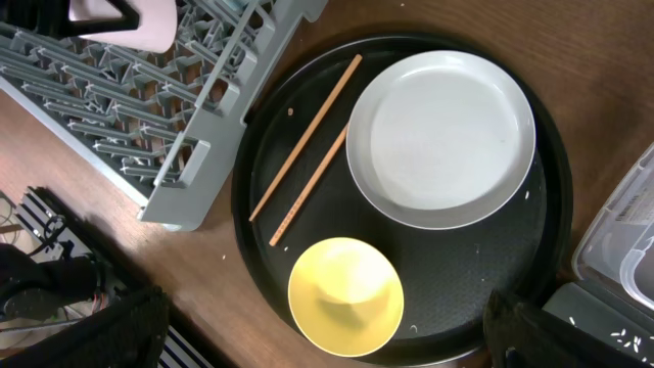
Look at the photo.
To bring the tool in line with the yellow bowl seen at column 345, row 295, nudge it right.
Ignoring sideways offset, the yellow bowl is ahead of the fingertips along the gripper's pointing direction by twenty-two centimetres.
